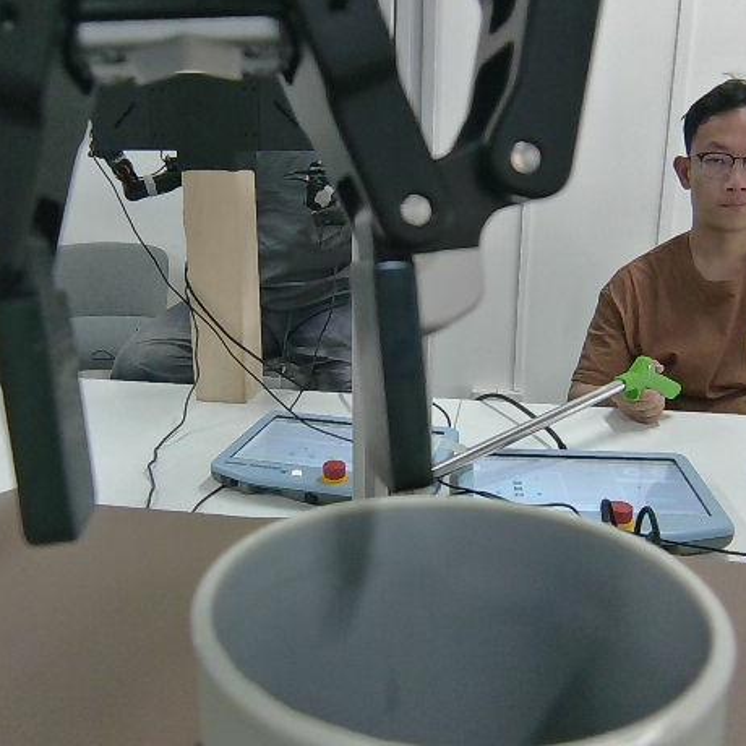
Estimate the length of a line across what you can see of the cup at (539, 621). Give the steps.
Real size ~ 8.3 cm
Opposite edges: (192, 621), (727, 621)
Size in pixels = 727 - 192 = 535 px
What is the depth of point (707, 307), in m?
1.451
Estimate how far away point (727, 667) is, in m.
0.105
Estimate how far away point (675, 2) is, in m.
2.208
